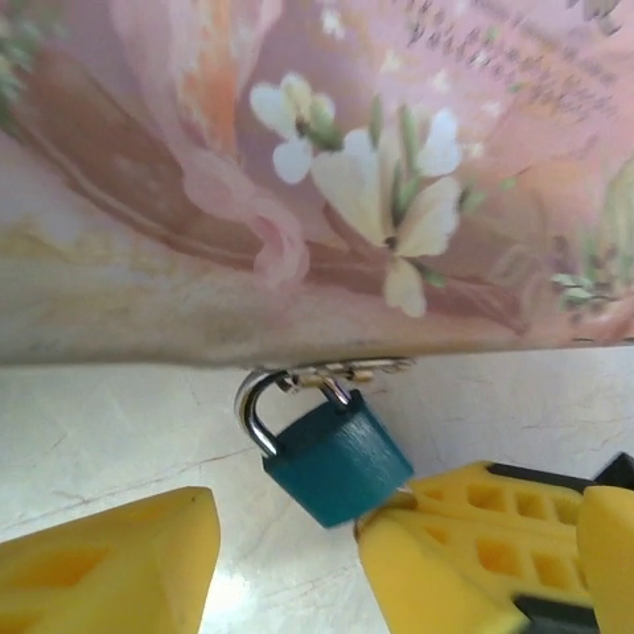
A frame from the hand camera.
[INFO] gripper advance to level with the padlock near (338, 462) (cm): 1.5
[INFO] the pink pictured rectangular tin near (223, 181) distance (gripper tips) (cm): 6.5
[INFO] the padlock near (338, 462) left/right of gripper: left
